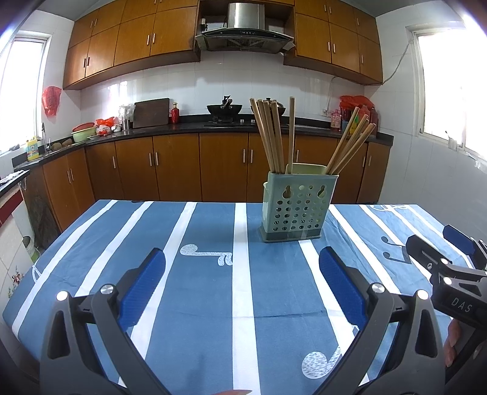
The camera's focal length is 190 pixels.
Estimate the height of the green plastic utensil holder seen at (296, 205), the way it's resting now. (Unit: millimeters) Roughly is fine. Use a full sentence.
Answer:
In this pose, the height of the green plastic utensil holder seen at (296, 205) is 140 millimeters.
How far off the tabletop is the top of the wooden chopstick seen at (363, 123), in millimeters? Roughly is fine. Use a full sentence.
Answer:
Measured up from the tabletop, the highest point of the wooden chopstick seen at (363, 123) is at 251 millimeters.
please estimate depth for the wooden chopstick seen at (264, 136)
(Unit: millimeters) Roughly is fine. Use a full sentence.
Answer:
The wooden chopstick seen at (264, 136) sits 252 millimeters from the camera.
